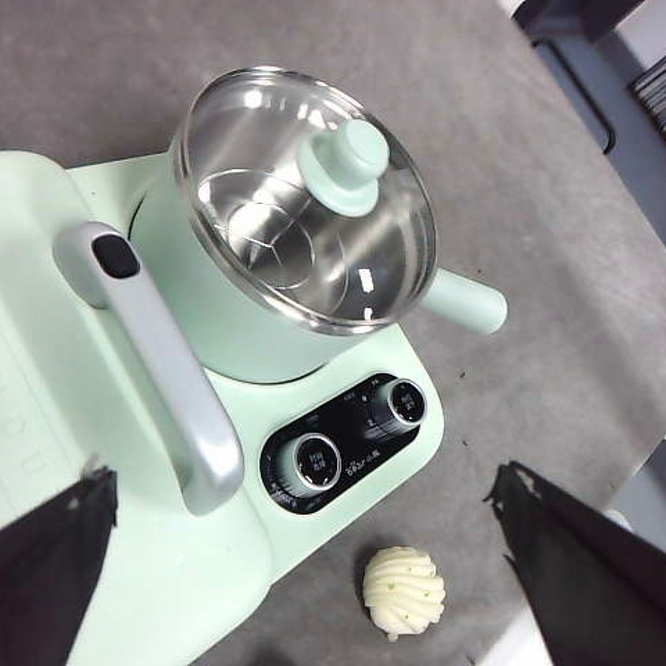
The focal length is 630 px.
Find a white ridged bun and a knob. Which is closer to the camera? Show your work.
White ridged bun: at (404, 593), depth ≈ 39.6 cm
Knob: at (308, 461), depth ≈ 34.6 cm
Compare the depths: 34.6 < 39.6
Answer: knob
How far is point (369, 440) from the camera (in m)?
0.398
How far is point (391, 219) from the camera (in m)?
0.376
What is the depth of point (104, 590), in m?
0.259
